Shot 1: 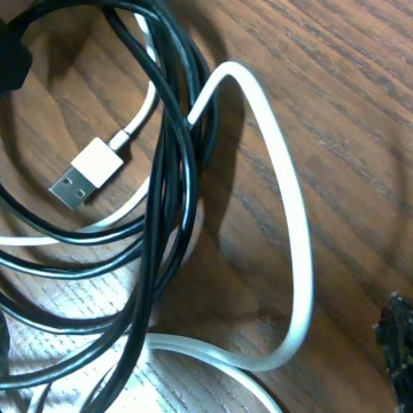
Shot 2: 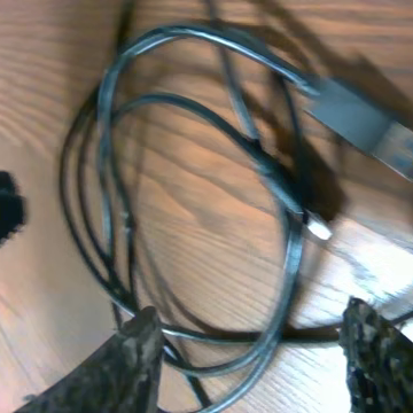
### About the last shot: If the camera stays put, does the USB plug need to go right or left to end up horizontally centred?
left

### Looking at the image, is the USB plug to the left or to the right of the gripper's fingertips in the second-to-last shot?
left

